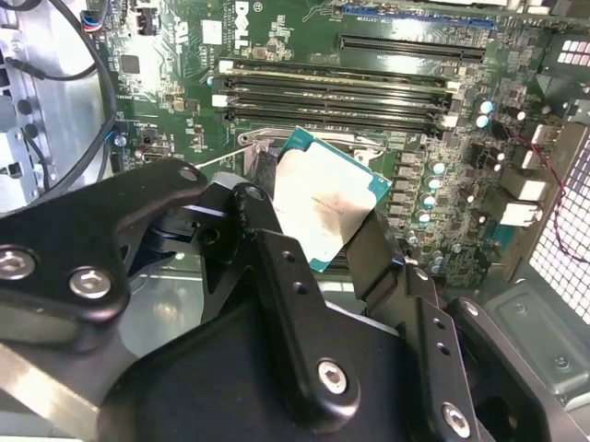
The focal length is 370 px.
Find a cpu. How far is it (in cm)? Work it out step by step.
Position in the image: (327, 204)
Edge pixels: (277, 166), (357, 229)
Size in pixels = √((357 - 277)² + (229 - 166)²) = 102 px
Physical size ≈ 4.2 cm
Distance = focal length · physical size / size in pixels = 370 · 4.2 / 102 = 15.2 cm
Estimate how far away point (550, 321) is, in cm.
22.8
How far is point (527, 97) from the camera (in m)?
0.24
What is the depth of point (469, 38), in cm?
22.8
